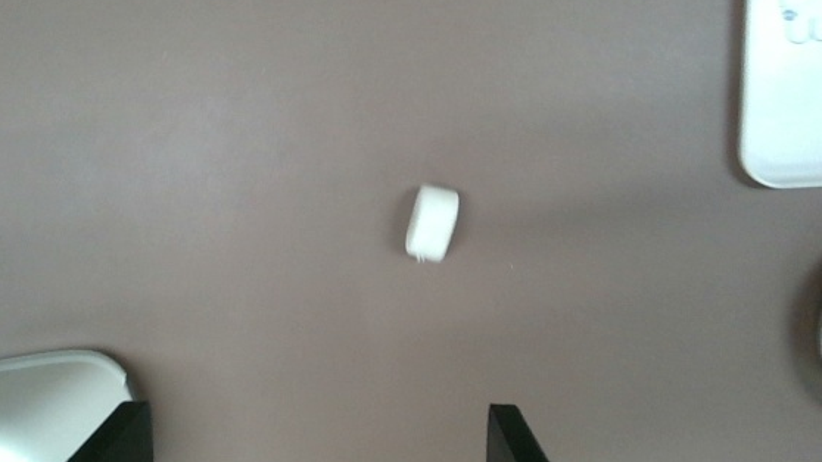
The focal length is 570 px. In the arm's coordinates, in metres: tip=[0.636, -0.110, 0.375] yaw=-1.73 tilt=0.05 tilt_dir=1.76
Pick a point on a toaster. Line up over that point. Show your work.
Toaster: at (12, 411)
Spot straight below the gripper: (364, 247)
Gap right in the image: about -0.273 m
Gap up in the image: about -0.108 m
Image right, in the arm's axes = (cos(yaw), sin(yaw)) = (cos(-1.73), sin(-1.73)) = (-0.159, -0.987)
Image up, in the arm's axes = (-sin(yaw), cos(yaw)) = (0.987, -0.159)
Move = gap right * image right + gap up * image up = -0.273 * (-0.159, -0.987) + (-0.108) * (0.987, -0.159) = (-0.063, 0.287) m
New position = tip + move = (0.636, -0.110) + (-0.063, 0.287) = (0.573, 0.177) m
Distance to move = sqrt((-0.063)^2 + 0.287^2) = 0.294 m
Lined up before moving (within 0.02 m)? 0.294 >= 0.02, so no
